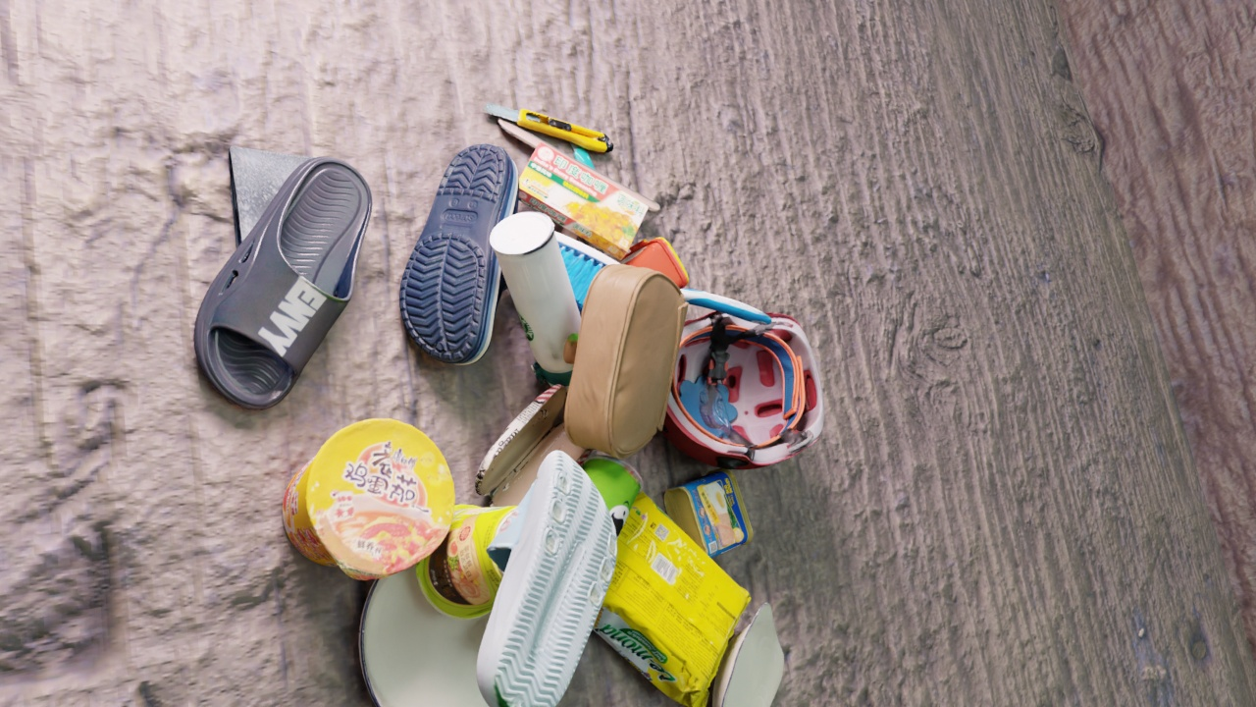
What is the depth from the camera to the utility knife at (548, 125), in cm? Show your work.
Edges: (484, 107), (613, 147)
True size parallel to the image plane ≈ 17.3 cm
Size in pixels = √((613 - 484)² + (147 - 107)²) = 135 px
Focal length ≈ 900 px
Distance = focal length × true size / size in pixels = 900 × 17.3 / 135 = 115.3 cm
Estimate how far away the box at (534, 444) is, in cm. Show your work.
Edges: (567, 387), (490, 504)
True size parallel to the image plane ≈ 15.3 cm
Size in pixels = √((567 - 490)² + (504 - 387)²) = 140 px
Distance = focal length × true size / size in pixels = 900 × 15.3 / 140 = 98.4 cm
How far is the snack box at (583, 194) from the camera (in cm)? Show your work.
Edges: (524, 168), (636, 233)
True size parallel to the image plane ≈ 15.7 cm
Size in pixels = √((636 - 524)² + (233 - 168)²) = 129 px
Distance = focal length × true size / size in pixels = 900 × 15.7 / 129 = 109.5 cm
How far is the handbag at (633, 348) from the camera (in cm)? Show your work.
Edges: (645, 267), (607, 454)
True size parallel to the image plane ≈ 20.8 cm
Size in pixels = √((645 - 607)² + (454 - 267)²) = 191 px
Distance = focal length × true size / size in pixels = 900 × 20.8 / 191 = 98.0 cm
